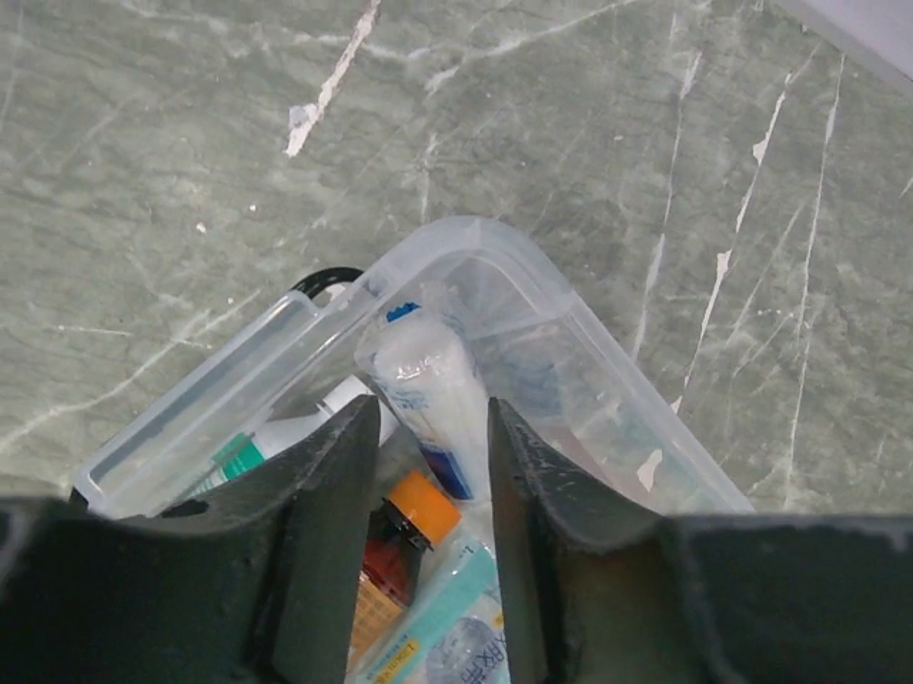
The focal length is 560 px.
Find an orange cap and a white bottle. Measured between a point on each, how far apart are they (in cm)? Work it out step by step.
Orange cap: pixel (417, 498), depth ≈ 21.7 cm
White bottle: pixel (274, 435), depth ≈ 20.2 cm
Difference across the image ≈ 5.7 cm
Depth difference = 21.7 - 20.2 = 1.5 cm
Straight-line distance = √(difference across the image² + depth difference²) = √(5.7² + 1.5²) = 5.9 cm
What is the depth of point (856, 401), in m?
0.322
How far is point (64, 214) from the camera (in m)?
0.222
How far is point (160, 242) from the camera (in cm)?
23.0
